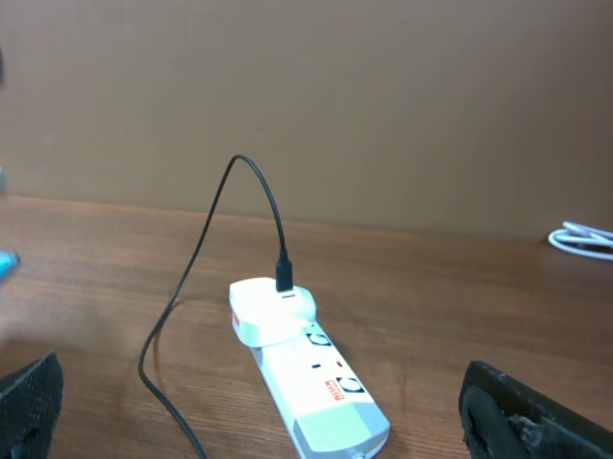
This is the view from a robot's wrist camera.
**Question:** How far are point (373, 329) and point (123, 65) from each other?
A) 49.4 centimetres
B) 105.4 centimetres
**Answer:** A

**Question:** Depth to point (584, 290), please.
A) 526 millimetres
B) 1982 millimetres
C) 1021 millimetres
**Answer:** A

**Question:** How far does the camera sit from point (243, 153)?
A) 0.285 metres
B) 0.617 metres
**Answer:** B

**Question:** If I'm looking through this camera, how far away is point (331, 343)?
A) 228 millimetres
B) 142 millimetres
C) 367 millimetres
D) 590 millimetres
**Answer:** C

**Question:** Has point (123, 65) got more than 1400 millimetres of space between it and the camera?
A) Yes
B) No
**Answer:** B

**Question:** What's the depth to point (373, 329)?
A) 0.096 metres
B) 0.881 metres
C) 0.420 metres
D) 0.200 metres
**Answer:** C

